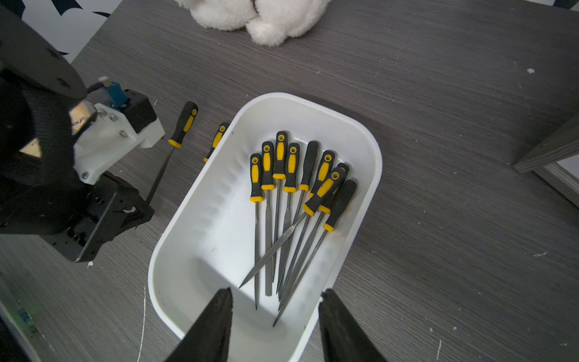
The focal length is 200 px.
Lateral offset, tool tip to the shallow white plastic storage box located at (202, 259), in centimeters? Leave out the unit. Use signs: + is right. -9.7
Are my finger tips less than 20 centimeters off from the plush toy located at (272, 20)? no
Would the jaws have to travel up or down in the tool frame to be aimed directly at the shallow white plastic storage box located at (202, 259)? down
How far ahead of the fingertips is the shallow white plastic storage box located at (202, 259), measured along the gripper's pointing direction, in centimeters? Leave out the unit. 12.3
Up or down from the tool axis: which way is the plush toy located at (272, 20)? up
